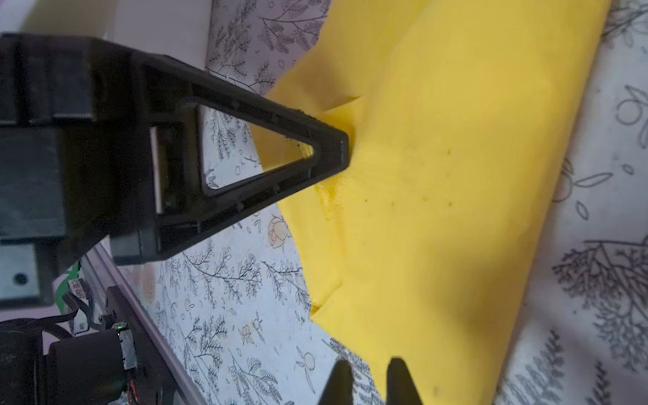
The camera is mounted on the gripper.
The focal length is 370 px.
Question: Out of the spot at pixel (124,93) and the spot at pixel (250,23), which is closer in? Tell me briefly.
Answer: Pretty sure it's the spot at pixel (124,93).

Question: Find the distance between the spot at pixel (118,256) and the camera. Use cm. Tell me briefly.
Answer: About 13.5 centimeters.

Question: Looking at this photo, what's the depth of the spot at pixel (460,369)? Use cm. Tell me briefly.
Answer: Looks like 11.9 centimeters.

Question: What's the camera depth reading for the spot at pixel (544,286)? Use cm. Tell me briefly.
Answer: Roughly 10.5 centimeters from the viewpoint.

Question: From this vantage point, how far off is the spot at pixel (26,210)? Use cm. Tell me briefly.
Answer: About 10.0 centimeters from the camera.

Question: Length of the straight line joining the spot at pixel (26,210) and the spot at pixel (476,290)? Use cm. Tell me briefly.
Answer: I get 12.3 centimeters.

